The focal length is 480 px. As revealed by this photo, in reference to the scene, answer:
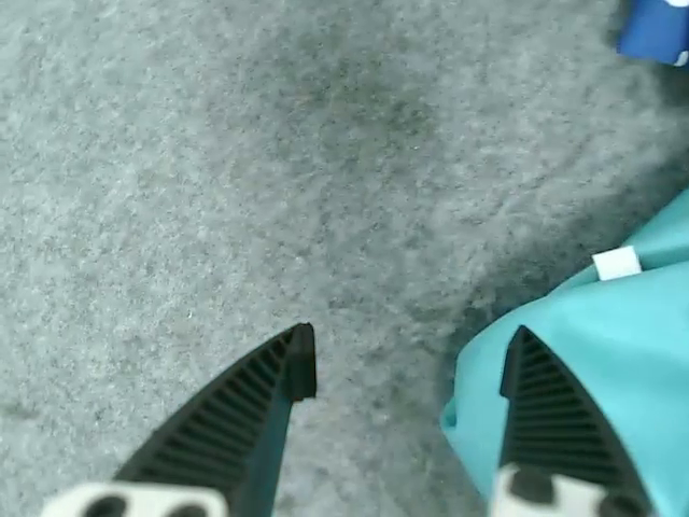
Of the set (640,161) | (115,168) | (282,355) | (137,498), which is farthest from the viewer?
(115,168)

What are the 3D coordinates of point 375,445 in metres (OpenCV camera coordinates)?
(0.015, 0.086, 0.226)

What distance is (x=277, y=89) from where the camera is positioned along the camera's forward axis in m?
0.217

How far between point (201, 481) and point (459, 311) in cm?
15.5

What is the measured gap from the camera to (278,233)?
0.223m

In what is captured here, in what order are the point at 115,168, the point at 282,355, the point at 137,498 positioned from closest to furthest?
the point at 137,498, the point at 282,355, the point at 115,168

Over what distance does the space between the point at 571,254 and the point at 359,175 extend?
0.098 m

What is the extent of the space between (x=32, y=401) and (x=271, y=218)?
15.3 centimetres

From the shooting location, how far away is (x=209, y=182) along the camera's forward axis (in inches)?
8.83

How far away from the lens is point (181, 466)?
0.273 feet

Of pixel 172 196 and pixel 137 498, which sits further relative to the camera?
pixel 172 196

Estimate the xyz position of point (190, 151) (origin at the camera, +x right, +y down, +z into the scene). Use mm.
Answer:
(-70, -50, 224)

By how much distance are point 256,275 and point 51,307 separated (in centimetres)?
10.5

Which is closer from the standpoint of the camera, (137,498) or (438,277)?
(137,498)

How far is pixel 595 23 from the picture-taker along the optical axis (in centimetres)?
20.0

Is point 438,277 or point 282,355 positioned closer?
point 282,355

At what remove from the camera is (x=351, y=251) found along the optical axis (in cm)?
21.9

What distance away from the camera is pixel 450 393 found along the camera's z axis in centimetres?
21.9

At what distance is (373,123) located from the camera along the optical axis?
214mm

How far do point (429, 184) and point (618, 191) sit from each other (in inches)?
3.08

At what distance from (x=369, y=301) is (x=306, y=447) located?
0.250 feet

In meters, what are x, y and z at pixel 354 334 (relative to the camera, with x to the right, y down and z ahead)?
(0.006, 0.034, 0.222)

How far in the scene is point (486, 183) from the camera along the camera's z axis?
210 millimetres
